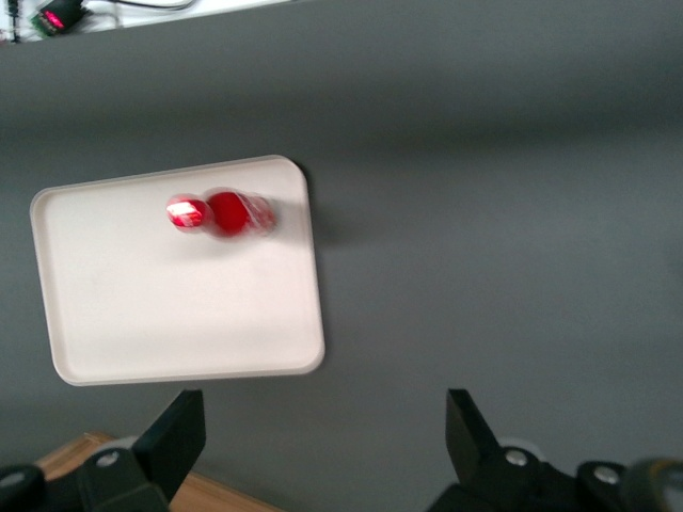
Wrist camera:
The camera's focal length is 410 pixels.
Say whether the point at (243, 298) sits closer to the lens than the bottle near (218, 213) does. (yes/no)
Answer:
no
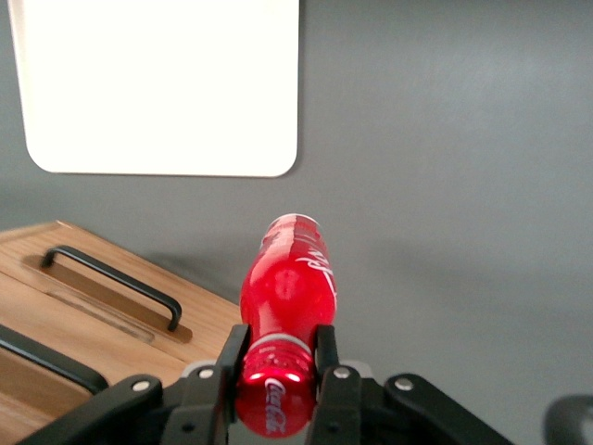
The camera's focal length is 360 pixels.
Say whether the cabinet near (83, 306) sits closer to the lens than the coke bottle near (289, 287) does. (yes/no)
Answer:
no
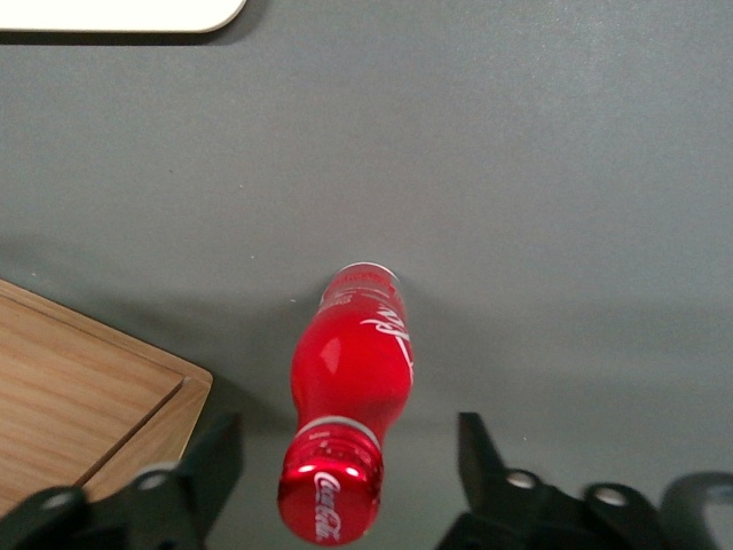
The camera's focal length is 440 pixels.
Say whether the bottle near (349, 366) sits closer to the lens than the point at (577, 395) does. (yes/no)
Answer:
yes
